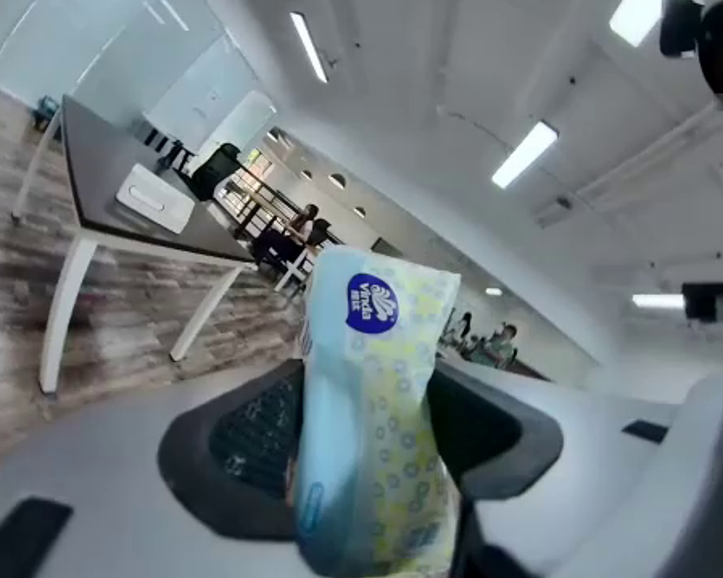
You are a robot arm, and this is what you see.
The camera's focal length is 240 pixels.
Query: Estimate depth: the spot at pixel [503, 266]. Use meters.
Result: I'd say 3.62m.
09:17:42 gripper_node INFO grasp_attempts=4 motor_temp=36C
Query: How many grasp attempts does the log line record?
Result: 4 attempts
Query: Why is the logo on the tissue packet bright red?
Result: The logo on the packet is actually dark blue with white lettering, not red.
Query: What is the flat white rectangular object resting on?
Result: The dark-topped table with white legs.
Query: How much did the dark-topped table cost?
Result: Can't tell from the photo.
